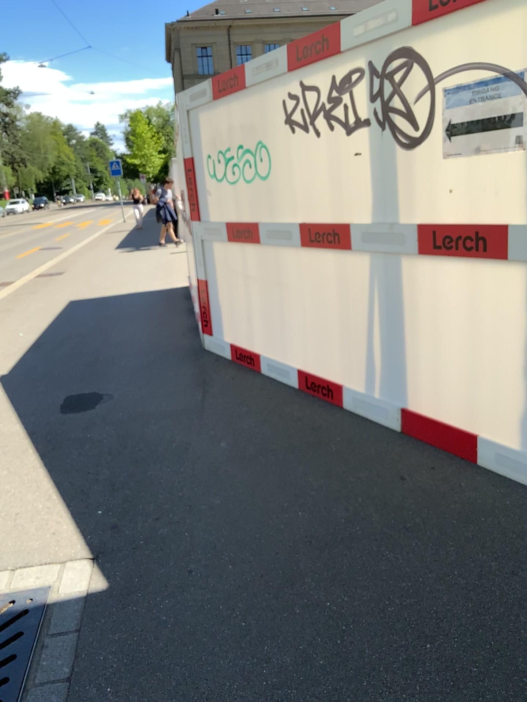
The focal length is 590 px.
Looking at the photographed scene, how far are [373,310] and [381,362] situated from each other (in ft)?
0.96

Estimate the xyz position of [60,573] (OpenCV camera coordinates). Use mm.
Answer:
(-804, 884, 2324)

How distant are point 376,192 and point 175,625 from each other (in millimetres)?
2187

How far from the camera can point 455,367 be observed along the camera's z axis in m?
2.83

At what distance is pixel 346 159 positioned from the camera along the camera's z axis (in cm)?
316

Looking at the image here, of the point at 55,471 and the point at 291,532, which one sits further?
the point at 55,471

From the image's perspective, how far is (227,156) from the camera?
4.24 meters

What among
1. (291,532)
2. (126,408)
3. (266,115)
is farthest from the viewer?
(126,408)

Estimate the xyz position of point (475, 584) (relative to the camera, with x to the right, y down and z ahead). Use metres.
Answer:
(0.72, 0.81, 2.03)

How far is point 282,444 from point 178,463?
1.89 ft

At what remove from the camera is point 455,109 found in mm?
2488

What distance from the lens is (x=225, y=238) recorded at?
15.0 feet

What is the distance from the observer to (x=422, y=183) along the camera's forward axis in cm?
272

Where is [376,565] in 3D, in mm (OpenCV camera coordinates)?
(411, 796, 2174)

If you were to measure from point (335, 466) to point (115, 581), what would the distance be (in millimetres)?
1191

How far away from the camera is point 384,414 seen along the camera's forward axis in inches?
132

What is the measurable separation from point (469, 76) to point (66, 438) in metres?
2.87

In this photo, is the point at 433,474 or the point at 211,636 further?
the point at 433,474

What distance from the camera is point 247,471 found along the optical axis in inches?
116

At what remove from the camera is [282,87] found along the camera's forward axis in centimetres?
350

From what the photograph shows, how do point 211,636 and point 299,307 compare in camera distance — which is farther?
point 299,307

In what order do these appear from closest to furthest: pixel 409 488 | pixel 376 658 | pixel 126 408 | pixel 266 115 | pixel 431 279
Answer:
1. pixel 376 658
2. pixel 409 488
3. pixel 431 279
4. pixel 266 115
5. pixel 126 408

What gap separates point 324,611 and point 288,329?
7.72ft
